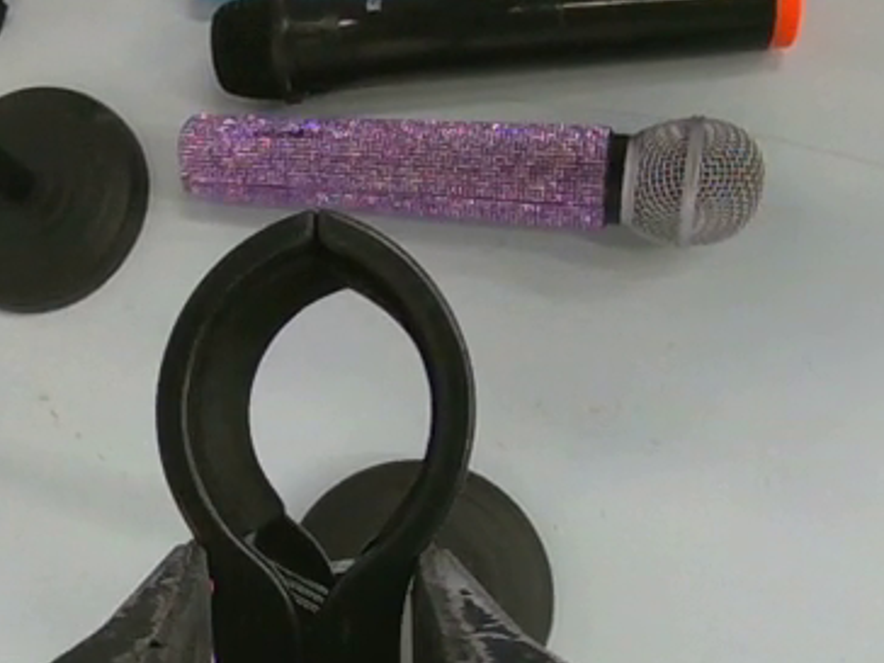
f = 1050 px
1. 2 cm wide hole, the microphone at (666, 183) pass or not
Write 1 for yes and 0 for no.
0
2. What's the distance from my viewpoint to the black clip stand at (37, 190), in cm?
48.4 cm
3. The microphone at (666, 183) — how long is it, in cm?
23.5 cm
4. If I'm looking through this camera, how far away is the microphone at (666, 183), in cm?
39.2 cm
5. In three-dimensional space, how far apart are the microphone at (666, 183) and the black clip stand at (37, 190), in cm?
27.8 cm
